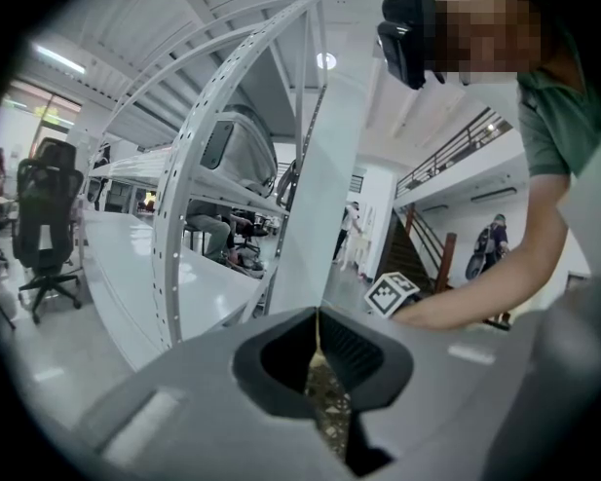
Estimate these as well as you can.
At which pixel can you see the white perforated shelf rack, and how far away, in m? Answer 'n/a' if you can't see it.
(187,183), 0.20 meters
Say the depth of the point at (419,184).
3.94 meters
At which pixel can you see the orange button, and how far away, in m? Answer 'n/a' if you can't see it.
n/a
